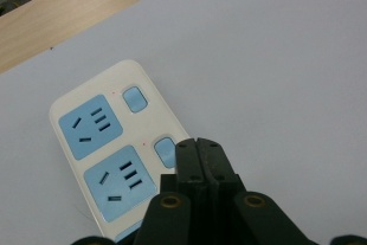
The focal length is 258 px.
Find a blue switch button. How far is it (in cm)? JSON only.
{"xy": [163, 152], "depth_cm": 15.0}
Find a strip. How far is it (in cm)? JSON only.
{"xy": [102, 127], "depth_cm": 16.0}
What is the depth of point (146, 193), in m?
0.143
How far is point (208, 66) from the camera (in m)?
0.198
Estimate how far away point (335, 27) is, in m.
0.195
